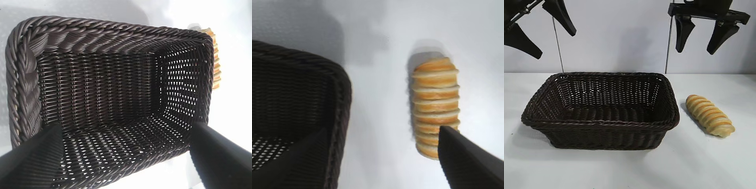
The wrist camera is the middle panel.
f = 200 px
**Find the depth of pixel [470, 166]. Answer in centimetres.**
8.4 cm

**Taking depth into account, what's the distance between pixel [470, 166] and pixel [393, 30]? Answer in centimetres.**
23.4 cm

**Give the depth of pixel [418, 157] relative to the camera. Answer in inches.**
12.3 in

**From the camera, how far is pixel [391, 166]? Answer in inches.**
12.5 in

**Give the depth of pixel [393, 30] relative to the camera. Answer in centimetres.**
28.7 cm

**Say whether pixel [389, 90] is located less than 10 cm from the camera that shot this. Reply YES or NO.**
NO

